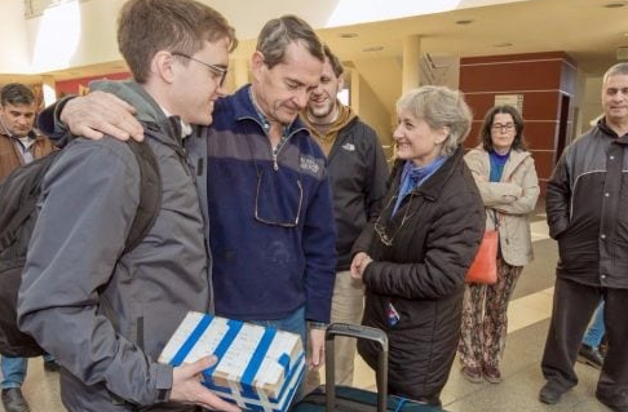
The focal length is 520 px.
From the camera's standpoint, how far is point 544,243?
20.1 feet

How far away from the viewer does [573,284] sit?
100 inches

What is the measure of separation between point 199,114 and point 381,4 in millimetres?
6255

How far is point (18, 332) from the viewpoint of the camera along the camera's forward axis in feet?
3.33

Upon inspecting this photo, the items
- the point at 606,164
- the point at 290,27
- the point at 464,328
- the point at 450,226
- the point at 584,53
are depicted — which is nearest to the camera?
the point at 290,27

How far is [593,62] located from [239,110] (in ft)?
39.5

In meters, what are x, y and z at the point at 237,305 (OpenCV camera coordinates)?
(-0.22, 0.28, 1.46)

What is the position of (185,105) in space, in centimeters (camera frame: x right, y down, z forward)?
(-27, -20, 110)

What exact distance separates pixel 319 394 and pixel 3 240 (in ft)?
2.70

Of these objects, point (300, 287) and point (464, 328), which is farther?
point (464, 328)

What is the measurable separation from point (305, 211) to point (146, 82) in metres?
0.63

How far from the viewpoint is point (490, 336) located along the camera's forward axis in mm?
2865

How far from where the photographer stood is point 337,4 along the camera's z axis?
23.5 feet

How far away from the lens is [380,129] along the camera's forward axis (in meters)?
13.8

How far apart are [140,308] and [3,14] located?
13.4 meters

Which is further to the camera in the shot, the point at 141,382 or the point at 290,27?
the point at 290,27

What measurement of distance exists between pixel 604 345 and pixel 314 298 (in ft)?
8.37

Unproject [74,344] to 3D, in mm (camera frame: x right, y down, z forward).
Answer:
(-412, 239, 881)

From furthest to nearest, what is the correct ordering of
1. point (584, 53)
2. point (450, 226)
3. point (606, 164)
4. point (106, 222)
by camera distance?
point (584, 53) → point (606, 164) → point (450, 226) → point (106, 222)

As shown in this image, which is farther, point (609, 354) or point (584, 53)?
point (584, 53)

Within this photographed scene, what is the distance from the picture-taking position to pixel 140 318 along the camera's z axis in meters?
1.00

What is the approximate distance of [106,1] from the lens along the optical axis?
33.2 ft

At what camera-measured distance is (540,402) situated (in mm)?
2587
